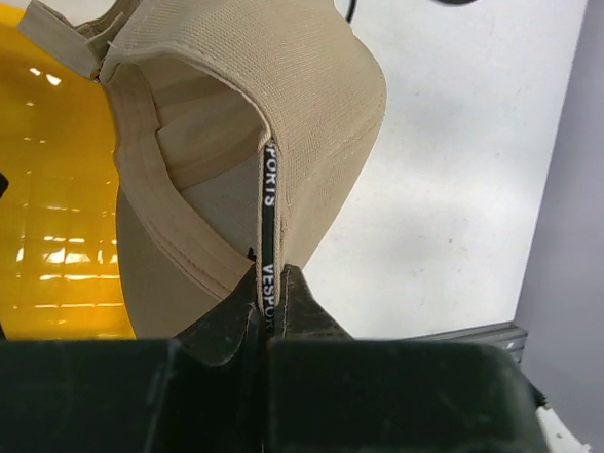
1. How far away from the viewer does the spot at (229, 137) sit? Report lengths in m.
~0.159 m
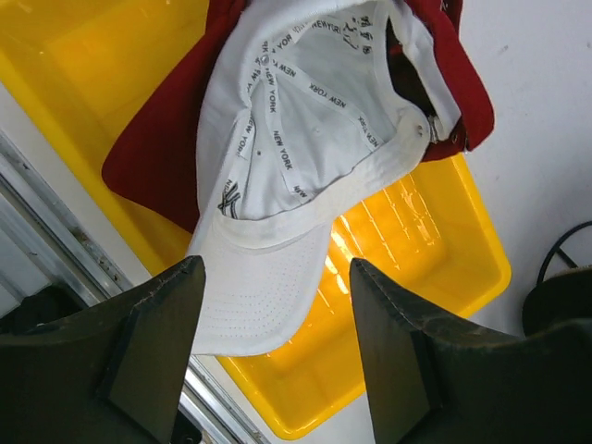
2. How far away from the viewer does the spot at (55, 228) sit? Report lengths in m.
~0.302 m
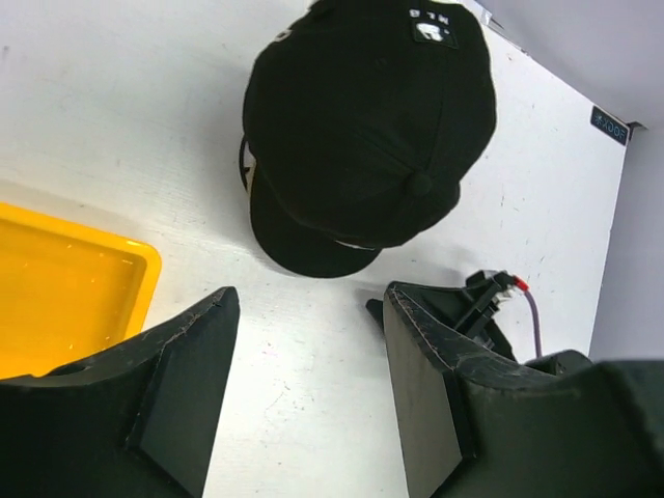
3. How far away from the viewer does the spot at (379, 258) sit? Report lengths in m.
~0.517 m
